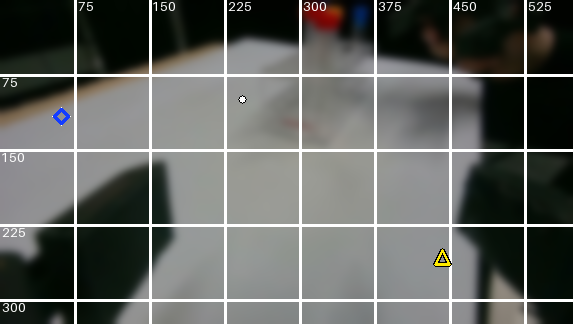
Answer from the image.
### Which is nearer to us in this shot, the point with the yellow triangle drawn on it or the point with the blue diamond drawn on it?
That's the point with the yellow triangle drawn on it.

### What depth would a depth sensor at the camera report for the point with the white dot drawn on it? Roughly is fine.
41 cm.

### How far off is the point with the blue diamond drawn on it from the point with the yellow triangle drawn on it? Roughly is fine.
approx 45 cm

